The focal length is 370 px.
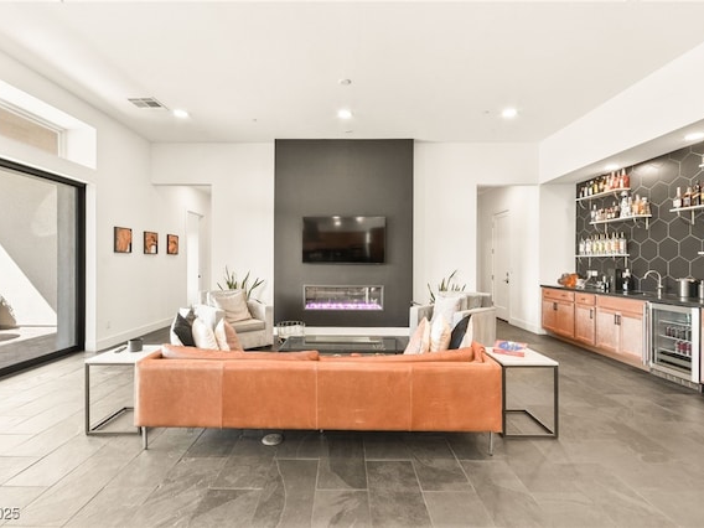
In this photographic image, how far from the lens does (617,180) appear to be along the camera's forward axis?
17.9 ft

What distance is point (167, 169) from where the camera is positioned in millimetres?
6554

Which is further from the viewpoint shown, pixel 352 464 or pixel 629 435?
pixel 629 435

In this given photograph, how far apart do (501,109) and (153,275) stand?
6.12 meters

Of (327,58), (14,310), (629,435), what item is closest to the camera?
(629,435)

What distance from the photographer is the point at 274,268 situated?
635 cm

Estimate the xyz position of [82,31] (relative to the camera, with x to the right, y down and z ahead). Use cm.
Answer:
(-243, -210, 332)

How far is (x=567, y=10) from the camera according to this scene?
3.06 m

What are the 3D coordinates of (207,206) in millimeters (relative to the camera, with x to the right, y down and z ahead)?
(-3596, -1433, 9205)

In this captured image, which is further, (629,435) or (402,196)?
(402,196)

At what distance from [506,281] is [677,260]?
3.18 m

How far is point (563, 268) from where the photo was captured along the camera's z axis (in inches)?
258

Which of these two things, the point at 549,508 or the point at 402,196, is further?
the point at 402,196

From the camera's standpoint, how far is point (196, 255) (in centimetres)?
884

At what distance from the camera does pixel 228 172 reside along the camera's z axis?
21.6 ft

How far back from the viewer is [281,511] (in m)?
1.91

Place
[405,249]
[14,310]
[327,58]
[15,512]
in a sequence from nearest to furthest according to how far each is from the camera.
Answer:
[15,512]
[327,58]
[14,310]
[405,249]

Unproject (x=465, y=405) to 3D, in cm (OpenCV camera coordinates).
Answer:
(71, 89, 236)

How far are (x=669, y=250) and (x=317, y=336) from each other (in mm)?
4563

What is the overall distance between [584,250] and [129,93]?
23.3 ft

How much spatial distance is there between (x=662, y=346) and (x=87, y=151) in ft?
24.7

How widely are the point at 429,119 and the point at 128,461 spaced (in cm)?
523

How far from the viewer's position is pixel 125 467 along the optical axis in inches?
90.3
